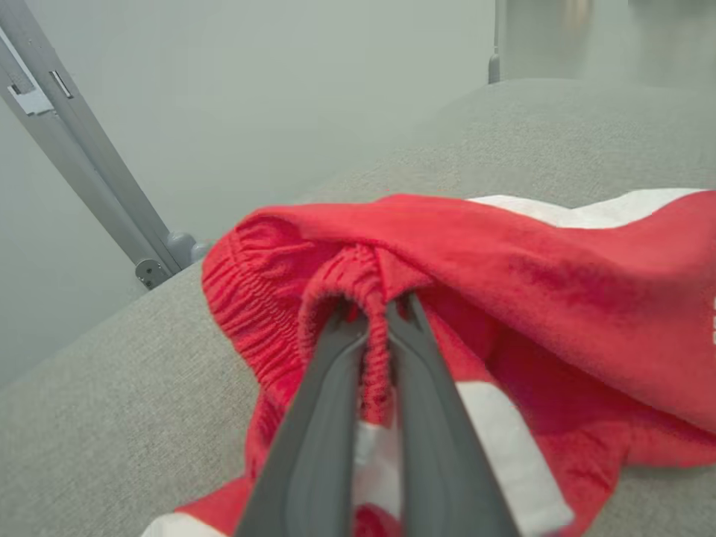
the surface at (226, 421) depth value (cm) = 19.7
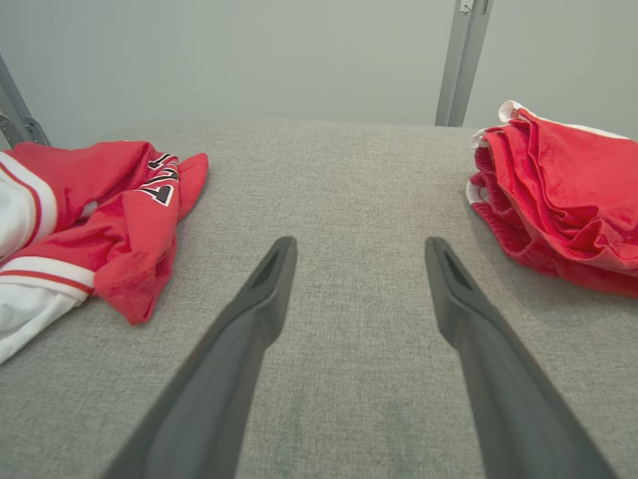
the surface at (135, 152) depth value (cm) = 28.2
